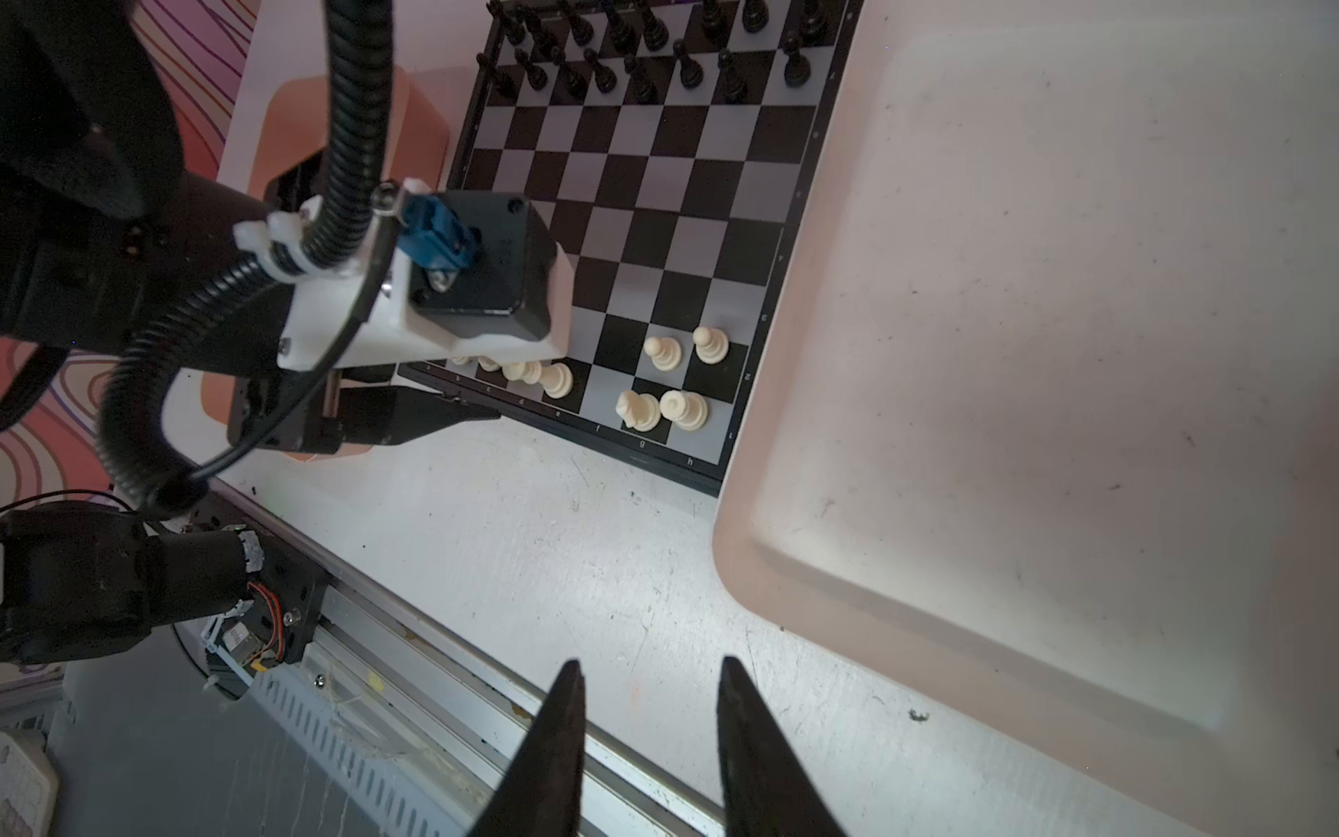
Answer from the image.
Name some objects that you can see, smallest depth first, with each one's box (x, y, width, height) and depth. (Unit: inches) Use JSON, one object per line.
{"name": "white plastic tray", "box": [714, 0, 625, 835], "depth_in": 7.4}
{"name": "white chess piece", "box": [659, 390, 50, 41], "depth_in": 8.2}
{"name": "white chess piece", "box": [693, 326, 36, 38], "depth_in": 8.4}
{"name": "black chess piece", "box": [781, 31, 30, 57], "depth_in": 8.7}
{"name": "white chess piece", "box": [616, 390, 45, 42], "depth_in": 8.9}
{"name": "white chess piece", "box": [644, 336, 39, 36], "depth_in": 9.1}
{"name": "black chess piece", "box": [718, 49, 30, 55], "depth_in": 9.3}
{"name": "chessboard", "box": [400, 0, 461, 494], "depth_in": 9.9}
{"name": "black chess piece", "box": [635, 0, 34, 52], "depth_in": 10.1}
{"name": "black chess piece", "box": [624, 55, 34, 50], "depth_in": 10.2}
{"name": "black chess piece", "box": [600, 0, 39, 55], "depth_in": 10.6}

